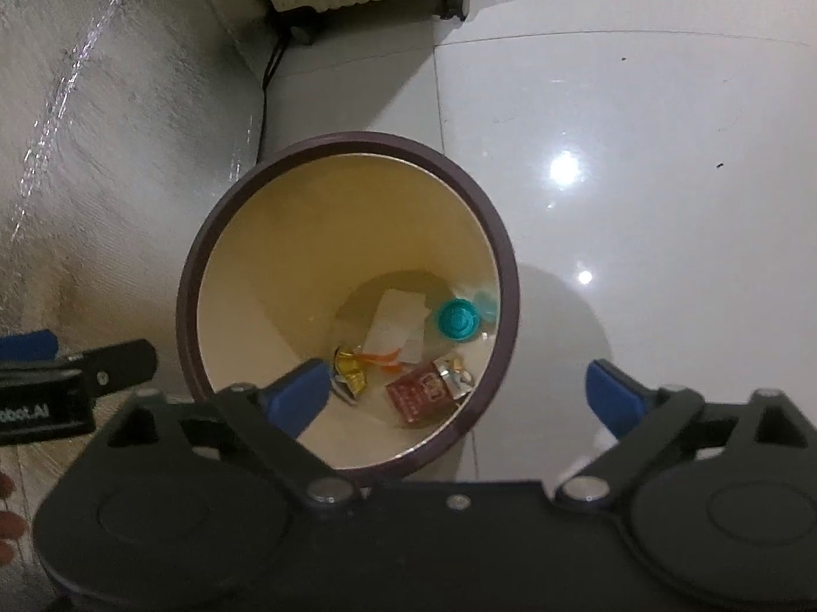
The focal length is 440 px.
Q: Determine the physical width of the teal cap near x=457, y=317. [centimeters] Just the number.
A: 5.1
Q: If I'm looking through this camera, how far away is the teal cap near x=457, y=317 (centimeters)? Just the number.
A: 51.0
